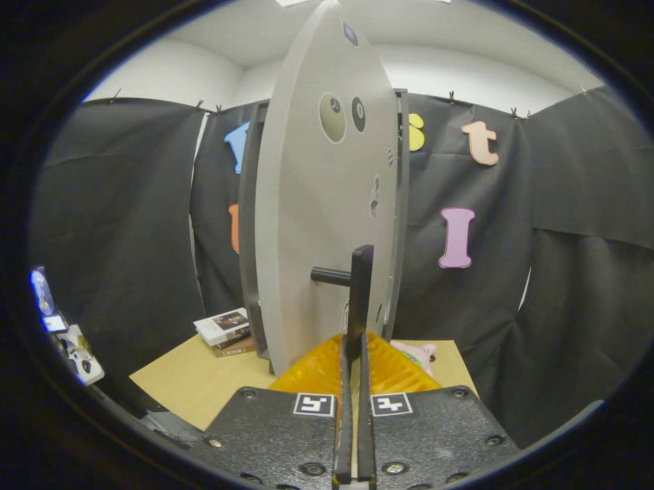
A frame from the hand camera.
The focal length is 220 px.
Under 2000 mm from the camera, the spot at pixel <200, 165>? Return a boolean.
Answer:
True
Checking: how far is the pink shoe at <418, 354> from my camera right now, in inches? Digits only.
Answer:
25.0
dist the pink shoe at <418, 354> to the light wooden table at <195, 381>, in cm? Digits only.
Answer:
79.1
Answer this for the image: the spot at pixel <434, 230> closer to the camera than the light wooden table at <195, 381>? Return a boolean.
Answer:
False
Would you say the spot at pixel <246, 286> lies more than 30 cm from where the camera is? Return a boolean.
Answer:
True
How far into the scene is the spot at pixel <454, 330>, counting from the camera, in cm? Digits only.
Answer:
92.8
